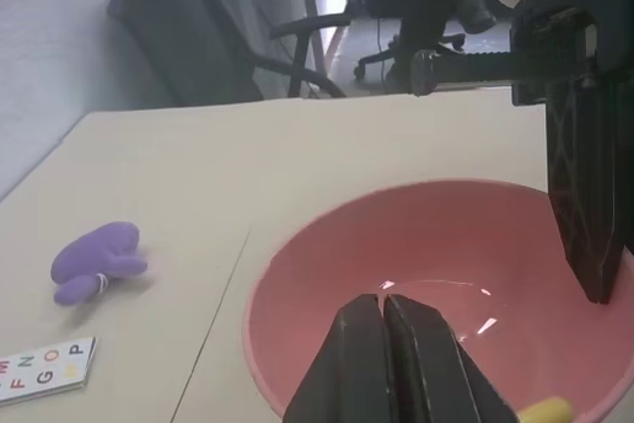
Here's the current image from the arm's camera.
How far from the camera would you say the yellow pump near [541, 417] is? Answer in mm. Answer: 106
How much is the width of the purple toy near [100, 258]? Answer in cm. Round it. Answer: 10
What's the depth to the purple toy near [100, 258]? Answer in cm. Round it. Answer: 50
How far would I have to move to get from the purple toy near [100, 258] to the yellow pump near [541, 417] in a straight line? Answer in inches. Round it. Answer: 20
